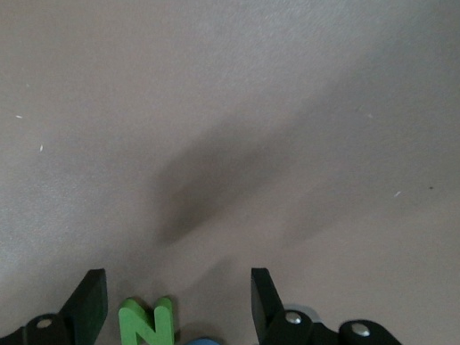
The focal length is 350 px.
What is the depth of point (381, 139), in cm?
18.3
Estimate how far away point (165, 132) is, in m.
0.185
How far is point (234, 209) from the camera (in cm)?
19.1
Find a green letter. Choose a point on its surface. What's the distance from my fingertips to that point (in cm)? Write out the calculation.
Where the fingertips would meet: pixel (178, 282), depth ≈ 16.4 cm
Green letter: pixel (138, 326), depth ≈ 19.8 cm
Ahead = object depth − fingertip depth = 19.8 − 16.4 = 3.4 cm
Right of the fingertips ≈ -2.5 cm
Down from the fingertips ≈ 3.9 cm
Straight-line distance = √(ahead² + right² + down²) = √(3.4² + (-2.5)² + 3.9²) = 5.7 cm
